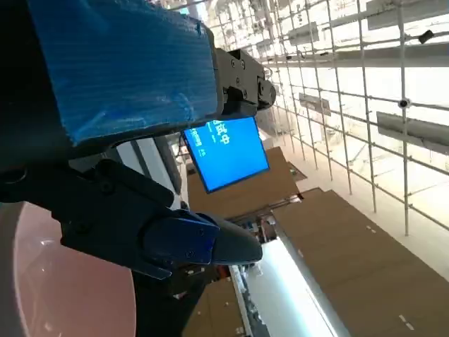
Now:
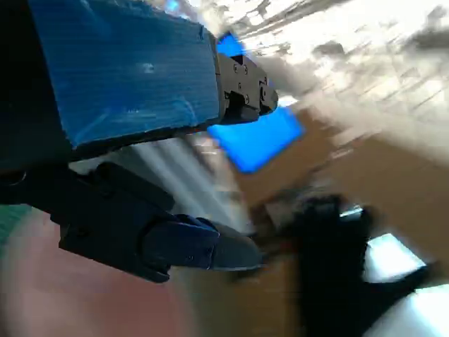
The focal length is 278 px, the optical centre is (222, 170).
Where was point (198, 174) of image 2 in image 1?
[164, 179]
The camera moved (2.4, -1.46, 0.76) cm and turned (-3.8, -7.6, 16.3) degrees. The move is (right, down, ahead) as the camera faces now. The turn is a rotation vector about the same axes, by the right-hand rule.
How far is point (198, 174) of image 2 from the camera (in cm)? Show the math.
Same point in image 1: (164, 179)
Lens distortion: small
With the camera's turn undone = (164, 179) rotated by (3.8, 7.6, -16.3) degrees = (203, 171)
Parallax in x = 203 - 198 = 5 px, too small to triangulate
Estimated depth ≈ 121.6 cm
